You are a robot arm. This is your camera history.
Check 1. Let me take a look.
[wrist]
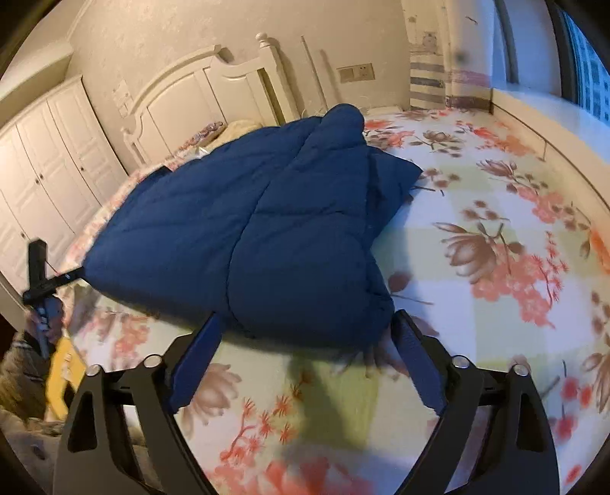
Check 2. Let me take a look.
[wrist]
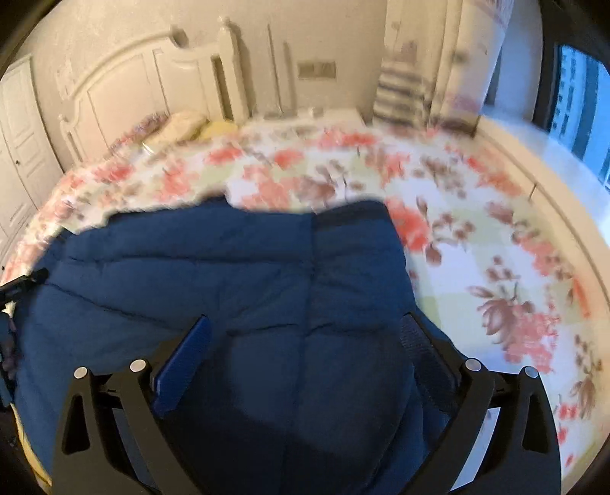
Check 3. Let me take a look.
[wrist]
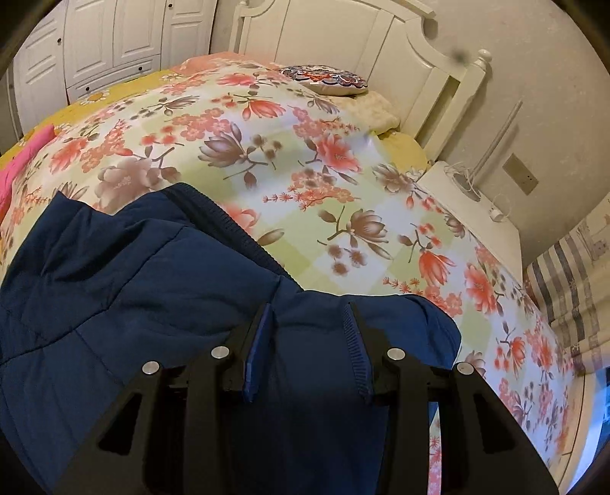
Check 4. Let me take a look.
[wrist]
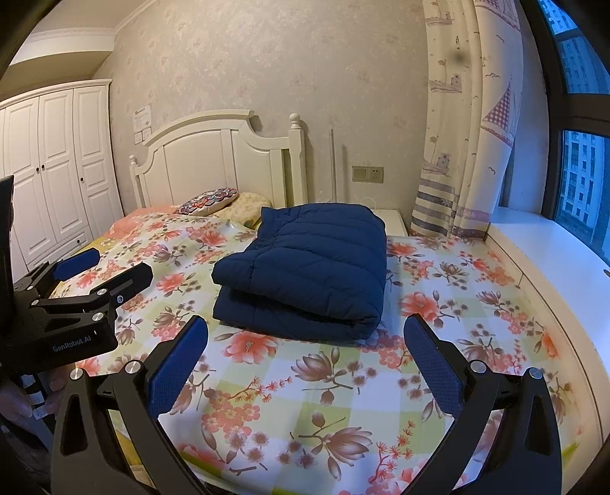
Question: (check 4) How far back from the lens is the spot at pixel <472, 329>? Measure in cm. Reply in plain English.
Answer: Maybe 28.9 cm.

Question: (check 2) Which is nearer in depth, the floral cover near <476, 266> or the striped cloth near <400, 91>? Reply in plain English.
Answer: The floral cover is closer to the camera.

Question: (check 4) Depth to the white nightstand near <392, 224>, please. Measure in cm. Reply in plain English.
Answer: Estimated at 107.4 cm.

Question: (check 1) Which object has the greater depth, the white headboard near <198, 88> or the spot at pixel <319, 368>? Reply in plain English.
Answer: It's the white headboard near <198, 88>.

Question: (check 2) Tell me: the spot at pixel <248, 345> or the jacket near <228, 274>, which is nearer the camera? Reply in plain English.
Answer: Going with the spot at pixel <248, 345>.

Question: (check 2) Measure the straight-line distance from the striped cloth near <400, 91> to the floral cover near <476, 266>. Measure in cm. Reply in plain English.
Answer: It's about 73.7 cm.

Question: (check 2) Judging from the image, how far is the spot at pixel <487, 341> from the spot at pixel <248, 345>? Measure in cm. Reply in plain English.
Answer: That's roughly 17.7 cm.

